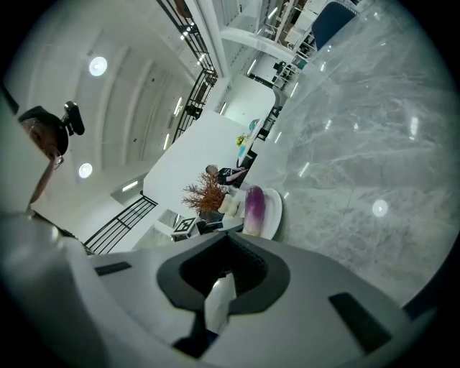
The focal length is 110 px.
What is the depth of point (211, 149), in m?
3.285
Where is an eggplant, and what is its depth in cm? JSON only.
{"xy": [254, 203], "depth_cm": 26.5}
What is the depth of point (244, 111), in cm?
520.4
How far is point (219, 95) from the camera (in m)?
4.026
